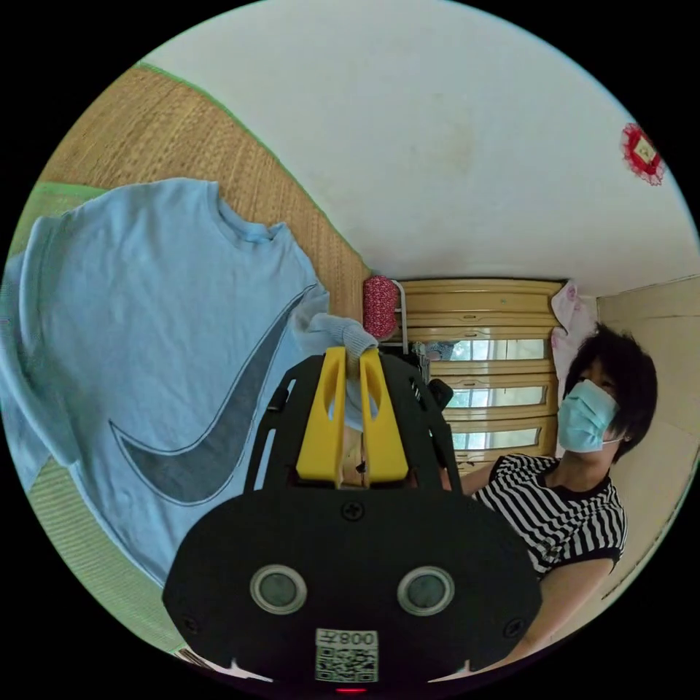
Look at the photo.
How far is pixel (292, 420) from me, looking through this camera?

3.1 inches

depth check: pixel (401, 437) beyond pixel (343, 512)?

Yes

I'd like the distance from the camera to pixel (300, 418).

3.1 inches

